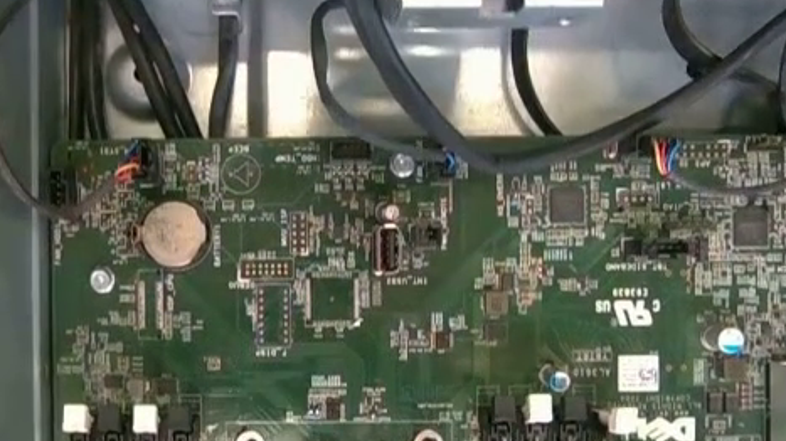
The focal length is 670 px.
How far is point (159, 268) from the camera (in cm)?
21.0
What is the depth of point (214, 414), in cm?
21.0
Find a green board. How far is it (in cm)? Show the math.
Pixel: (584, 270)
Edges: (56, 363), (766, 399)
Size in the image = sqrt((766 - 56)^2 + (399 - 363)^2) = 711 px
Real size: about 22.4 cm
Depth = focal length * real size / size in the image = 670 * 22.4 / 711 = 21.1 cm
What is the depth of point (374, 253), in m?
0.206
